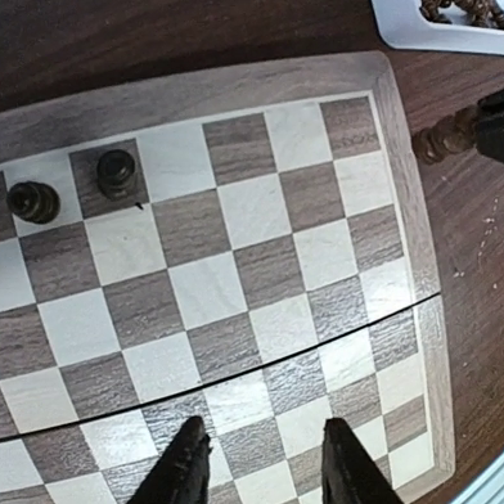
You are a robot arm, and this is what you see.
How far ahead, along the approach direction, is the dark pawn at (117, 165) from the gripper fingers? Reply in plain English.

Close to 3.4 inches.

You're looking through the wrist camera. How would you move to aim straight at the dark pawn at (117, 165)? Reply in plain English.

Shift it 2.2 inches to the left and 1.5 inches up.

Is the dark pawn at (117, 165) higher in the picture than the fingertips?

Yes.

